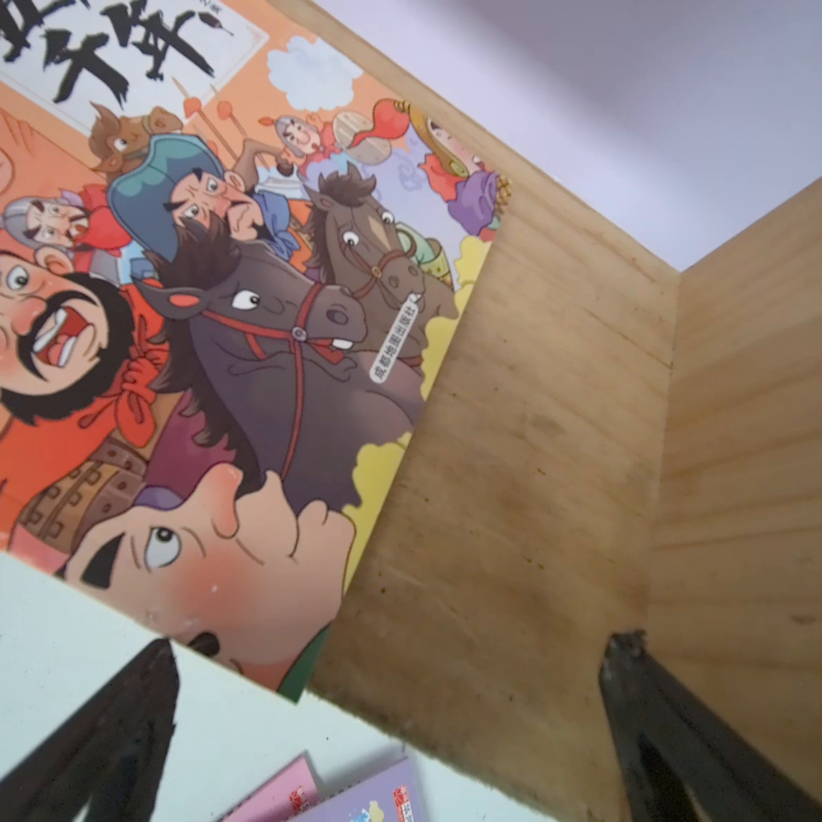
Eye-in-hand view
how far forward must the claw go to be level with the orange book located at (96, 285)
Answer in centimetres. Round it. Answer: ~5 cm.
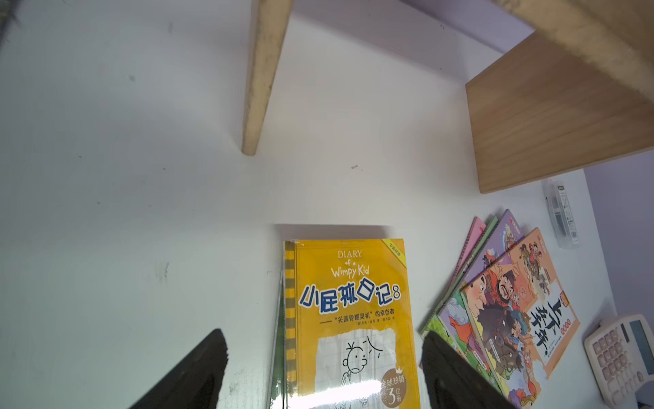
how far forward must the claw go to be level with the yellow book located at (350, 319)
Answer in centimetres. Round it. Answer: ~10 cm.
